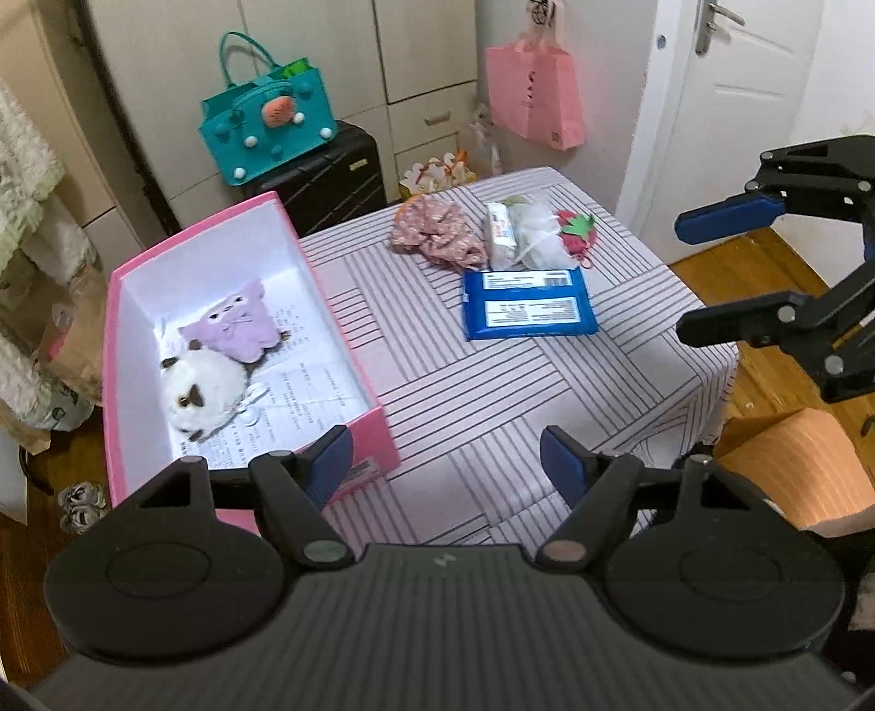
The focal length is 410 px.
compared to the blue pack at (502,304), the purple plush is more to the left in this shot.
direction to move the pink box at (165,287) to reach the blue pack, left or right: right
